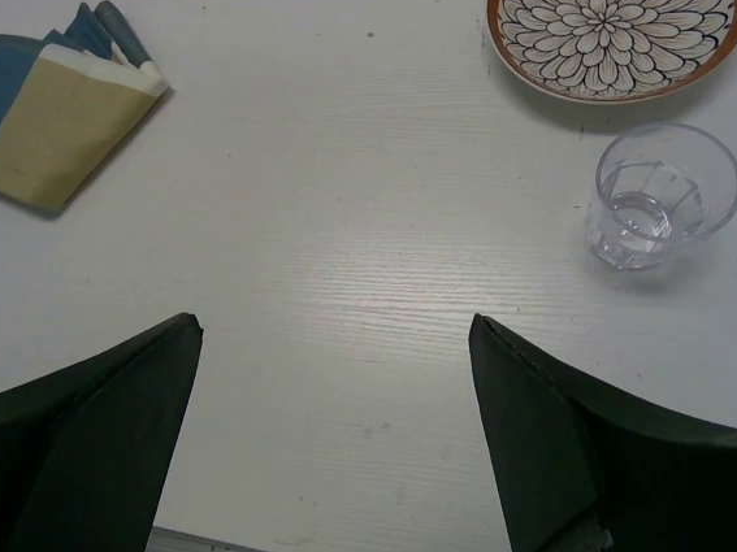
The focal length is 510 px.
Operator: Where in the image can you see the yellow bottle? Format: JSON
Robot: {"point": null}
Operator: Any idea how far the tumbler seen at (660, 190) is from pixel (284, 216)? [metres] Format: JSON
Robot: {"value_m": 0.315}
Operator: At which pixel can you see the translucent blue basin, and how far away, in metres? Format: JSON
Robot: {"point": null, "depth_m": null}
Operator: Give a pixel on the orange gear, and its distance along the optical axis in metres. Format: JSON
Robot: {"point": null, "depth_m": null}
